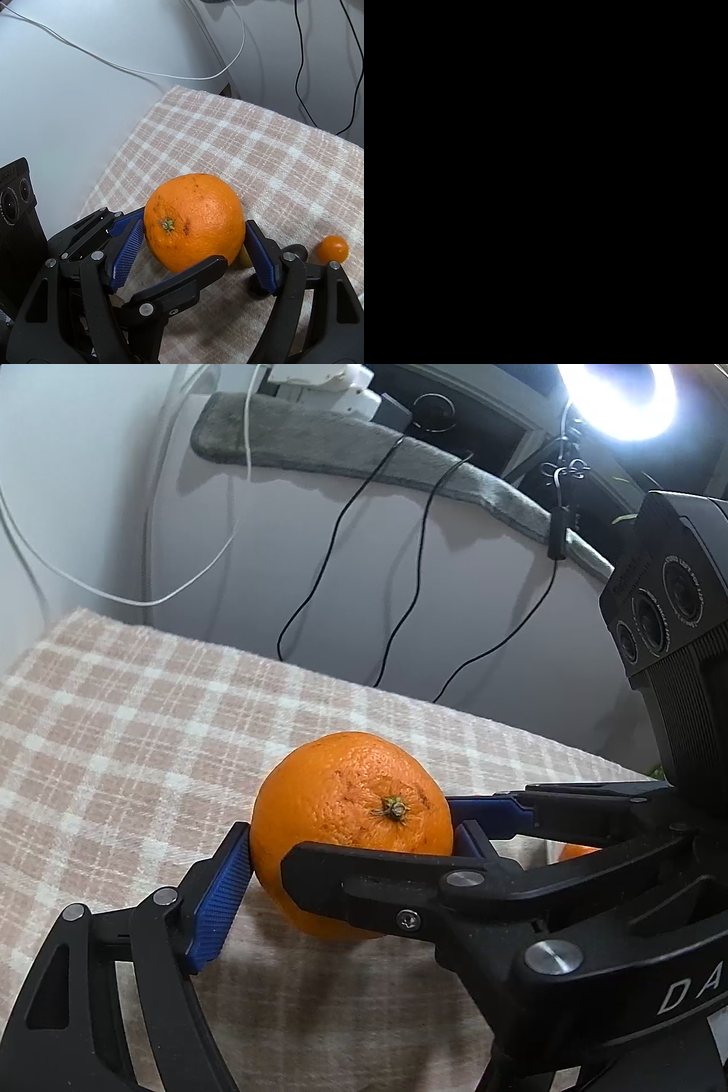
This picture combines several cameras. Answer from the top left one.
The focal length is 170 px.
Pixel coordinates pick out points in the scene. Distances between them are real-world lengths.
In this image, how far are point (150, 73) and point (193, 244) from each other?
1.012ft

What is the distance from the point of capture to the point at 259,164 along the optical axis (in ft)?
0.528

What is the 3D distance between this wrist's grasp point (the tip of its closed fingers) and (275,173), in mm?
93

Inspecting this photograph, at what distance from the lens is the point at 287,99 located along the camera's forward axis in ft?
1.044

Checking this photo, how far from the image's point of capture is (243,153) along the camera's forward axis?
175 millimetres

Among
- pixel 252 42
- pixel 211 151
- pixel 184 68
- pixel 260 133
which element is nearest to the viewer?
pixel 260 133

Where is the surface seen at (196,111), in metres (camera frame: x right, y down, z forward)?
(0.021, -0.104, 0.239)

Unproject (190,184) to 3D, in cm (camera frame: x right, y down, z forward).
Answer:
(0.5, 0.1, 10.5)

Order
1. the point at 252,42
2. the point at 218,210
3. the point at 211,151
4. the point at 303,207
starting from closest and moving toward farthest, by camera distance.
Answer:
the point at 218,210 → the point at 303,207 → the point at 211,151 → the point at 252,42

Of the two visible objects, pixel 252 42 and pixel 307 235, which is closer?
pixel 307 235

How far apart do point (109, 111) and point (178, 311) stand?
11.89 inches

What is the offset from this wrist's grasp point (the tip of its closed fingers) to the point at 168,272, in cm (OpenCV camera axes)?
(-2.4, 6.4, 3.6)

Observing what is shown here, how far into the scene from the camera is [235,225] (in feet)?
0.317

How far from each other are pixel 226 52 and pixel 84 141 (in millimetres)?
368

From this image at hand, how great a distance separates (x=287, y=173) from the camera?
142 mm

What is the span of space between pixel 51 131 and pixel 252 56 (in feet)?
1.375

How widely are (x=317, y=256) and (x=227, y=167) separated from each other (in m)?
0.128

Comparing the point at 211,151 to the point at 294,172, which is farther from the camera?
the point at 211,151

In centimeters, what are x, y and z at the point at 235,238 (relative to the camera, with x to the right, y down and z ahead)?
(3.2, 3.4, 9.6)

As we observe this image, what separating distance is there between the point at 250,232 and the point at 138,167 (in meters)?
0.200

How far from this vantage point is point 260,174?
15.6 cm

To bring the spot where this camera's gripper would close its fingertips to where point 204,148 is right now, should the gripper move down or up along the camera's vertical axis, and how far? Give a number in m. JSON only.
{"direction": "up", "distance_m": 0.073}

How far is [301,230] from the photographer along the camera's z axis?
4.66 inches

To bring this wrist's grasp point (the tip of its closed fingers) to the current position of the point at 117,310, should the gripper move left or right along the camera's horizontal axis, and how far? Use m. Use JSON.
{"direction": "left", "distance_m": 0.040}

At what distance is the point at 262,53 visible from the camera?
9.99 inches

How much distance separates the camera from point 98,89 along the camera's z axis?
9.24 inches

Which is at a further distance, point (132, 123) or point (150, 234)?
point (132, 123)
